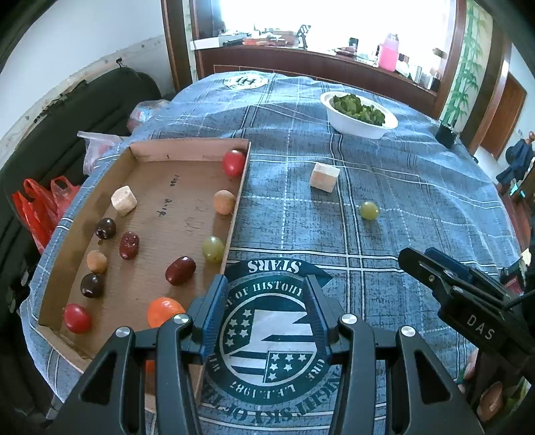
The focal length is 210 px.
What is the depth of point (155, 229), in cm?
20.7
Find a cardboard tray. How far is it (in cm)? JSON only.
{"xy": [144, 152], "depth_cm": 26.6}
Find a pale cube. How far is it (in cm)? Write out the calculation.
Location: (324, 176)
Edge pixels: (311, 172), (337, 181)
Span in pixels = sqrt((337 - 311)^2 + (181 - 172)^2) = 28 px
True span ≈ 3.1 cm
Depth = focal length * true span / span in pixels = 210 * 3.1 / 28 = 23.2 cm
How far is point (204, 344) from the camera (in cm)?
6.7
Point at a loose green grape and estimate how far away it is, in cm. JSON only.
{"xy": [369, 210], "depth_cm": 21.2}
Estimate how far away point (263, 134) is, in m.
0.296
